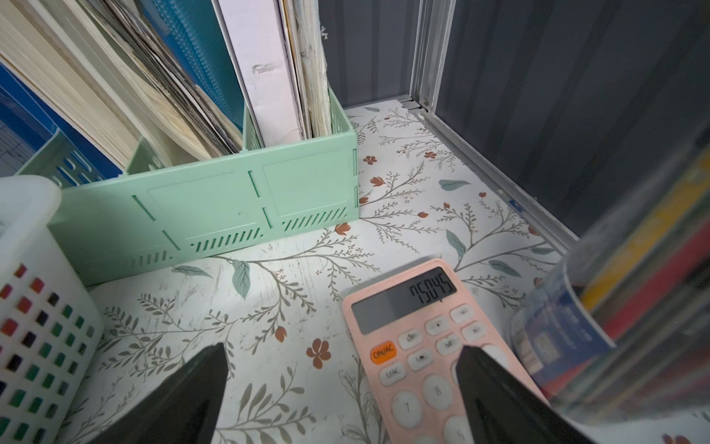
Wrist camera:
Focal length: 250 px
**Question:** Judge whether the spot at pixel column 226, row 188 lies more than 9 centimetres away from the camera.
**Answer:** yes

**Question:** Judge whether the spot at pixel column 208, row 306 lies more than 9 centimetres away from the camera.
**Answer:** yes

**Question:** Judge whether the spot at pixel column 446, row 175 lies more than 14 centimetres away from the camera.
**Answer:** yes

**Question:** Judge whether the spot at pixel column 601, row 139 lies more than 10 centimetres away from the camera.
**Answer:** yes

